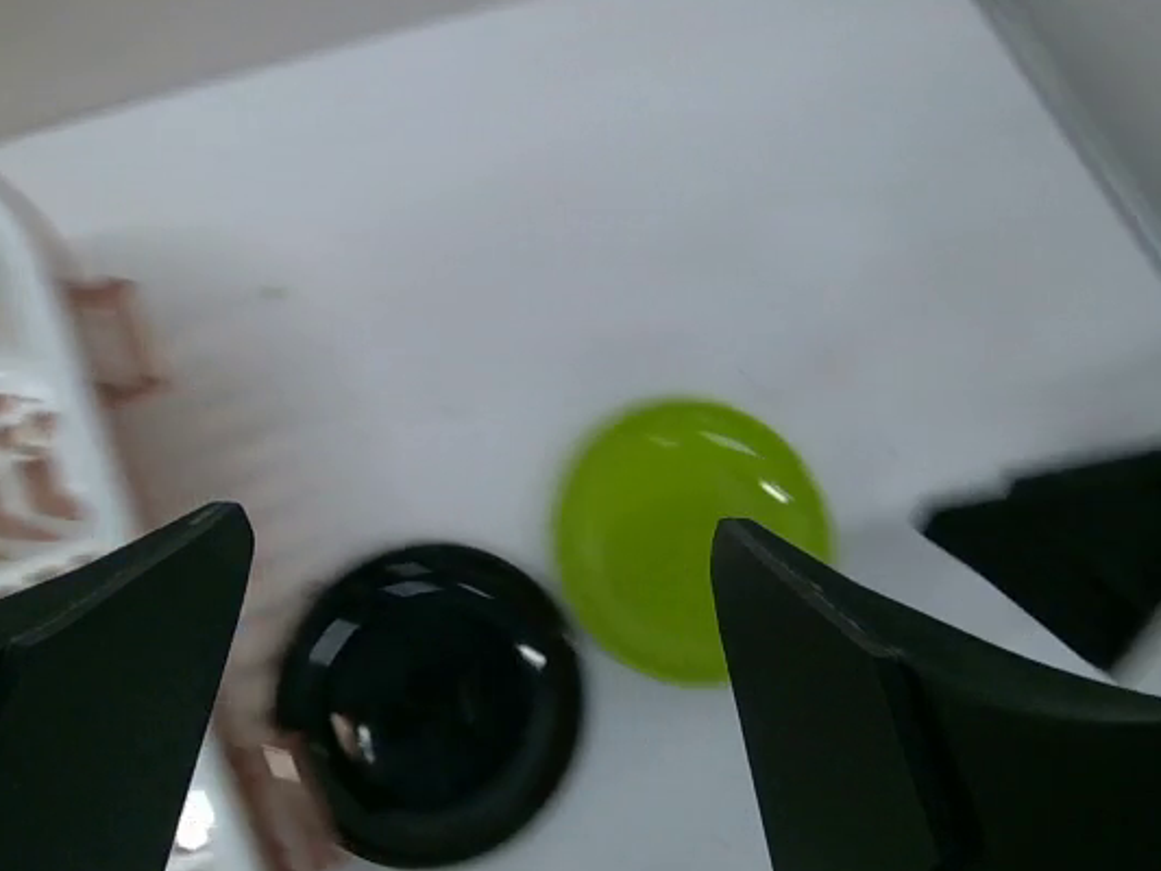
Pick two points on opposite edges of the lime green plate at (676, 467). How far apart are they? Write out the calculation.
Real span ≈ 14.7 cm
Edge pixels: (591, 632), (770, 430)
Span in the image = √((770 - 591)² + (632 - 430)²) = 270 px
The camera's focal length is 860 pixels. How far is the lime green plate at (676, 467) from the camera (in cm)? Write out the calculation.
Distance from the camera = focal length · real span / span in the image = 860 · 14.7 / 270 = 46.8 cm
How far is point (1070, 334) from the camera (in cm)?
52.3
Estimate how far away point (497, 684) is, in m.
0.417
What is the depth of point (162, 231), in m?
0.477
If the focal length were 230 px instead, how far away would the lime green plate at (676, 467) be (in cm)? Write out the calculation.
Distance from the camera = focal length · real span / span in the image = 230 · 14.7 / 270 = 12.5 cm
